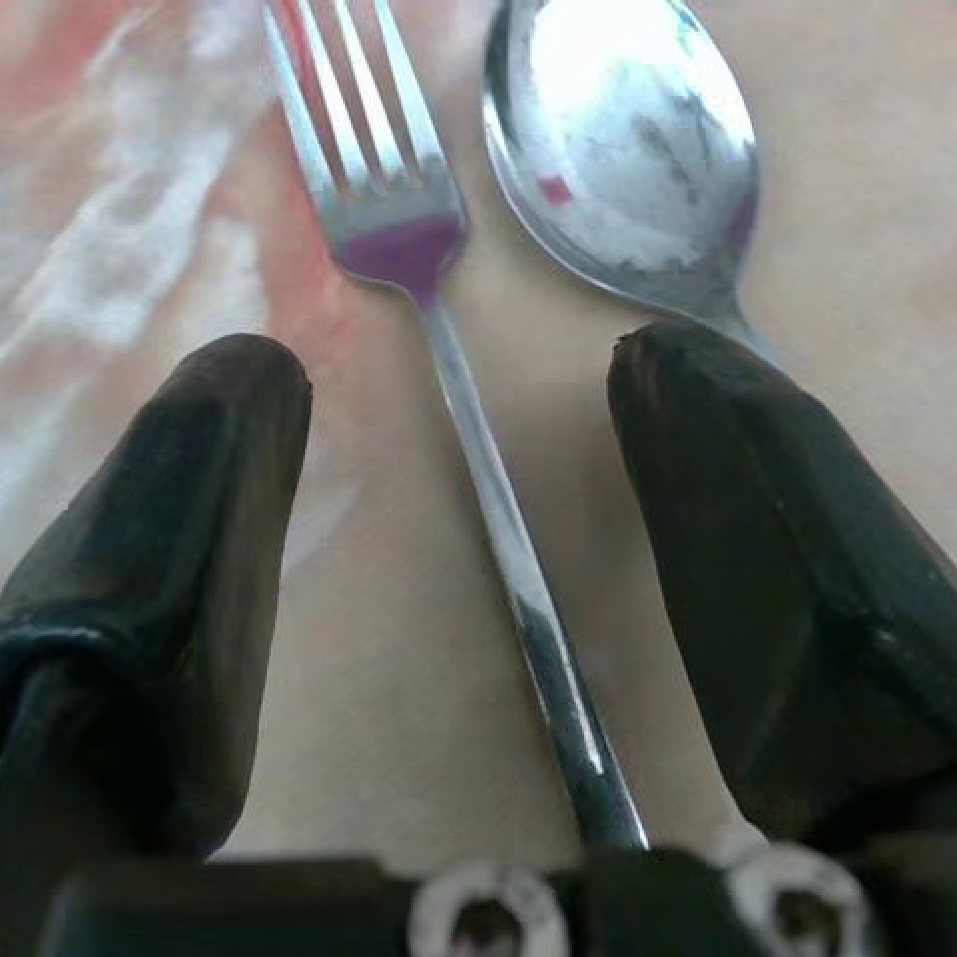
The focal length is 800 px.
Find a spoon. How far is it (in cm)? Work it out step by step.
Location: (621, 144)
Edge pixels: (506, 196), (756, 171)
Size in pixels = sqrt((756 - 506)^2 + (196 - 171)^2) = 251 px
Physical size: about 3.8 cm
Distance = focal length * physical size / size in pixels = 800 * 3.8 / 251 = 12.1 cm
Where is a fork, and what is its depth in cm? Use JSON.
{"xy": [395, 220], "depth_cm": 13.1}
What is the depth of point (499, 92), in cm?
12.4
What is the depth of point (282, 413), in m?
0.09
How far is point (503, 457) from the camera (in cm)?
11.2
